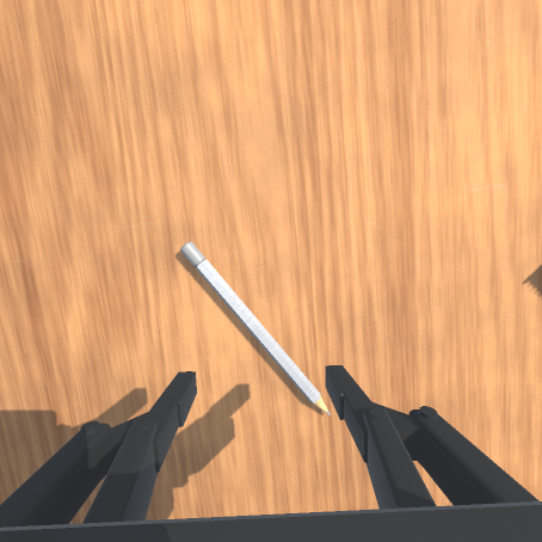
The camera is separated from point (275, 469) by 18.2 centimeters.
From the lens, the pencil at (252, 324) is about 16.3 centimeters away.
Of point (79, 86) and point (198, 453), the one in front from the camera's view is point (79, 86).
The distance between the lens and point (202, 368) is 17.3 centimeters.
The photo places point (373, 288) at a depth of 17.3 centimeters.
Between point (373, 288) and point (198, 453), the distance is 15.7 centimeters.
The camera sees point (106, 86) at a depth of 15.5 centimeters.
